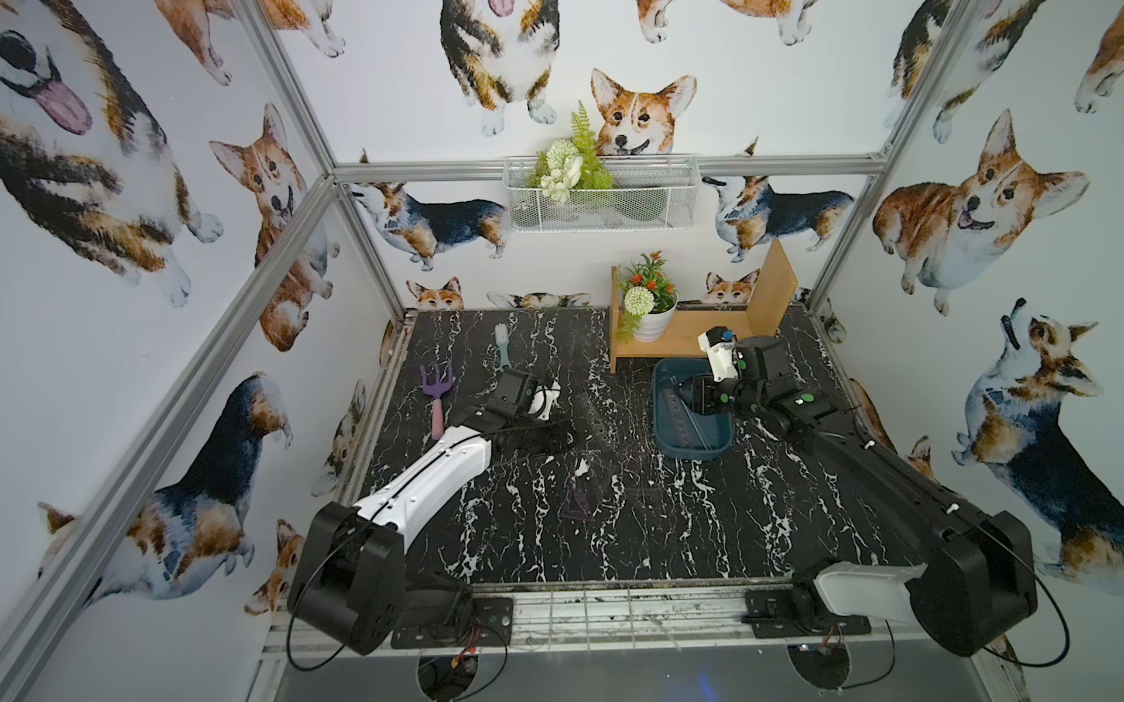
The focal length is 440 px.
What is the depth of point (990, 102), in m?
0.778
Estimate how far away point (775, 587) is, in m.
0.794
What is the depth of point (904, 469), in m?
0.486
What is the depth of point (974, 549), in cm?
40.9
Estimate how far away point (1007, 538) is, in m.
0.414
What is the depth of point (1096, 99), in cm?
58.3
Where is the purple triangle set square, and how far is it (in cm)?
(575, 506), 88.5 cm
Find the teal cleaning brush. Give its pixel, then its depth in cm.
(501, 330), 119.0 cm
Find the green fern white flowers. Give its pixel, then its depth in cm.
(564, 166), 81.4 cm
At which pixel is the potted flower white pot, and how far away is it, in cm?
(649, 300), 93.4 cm
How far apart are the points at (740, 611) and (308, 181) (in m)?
1.163
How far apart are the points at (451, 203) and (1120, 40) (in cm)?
109.7
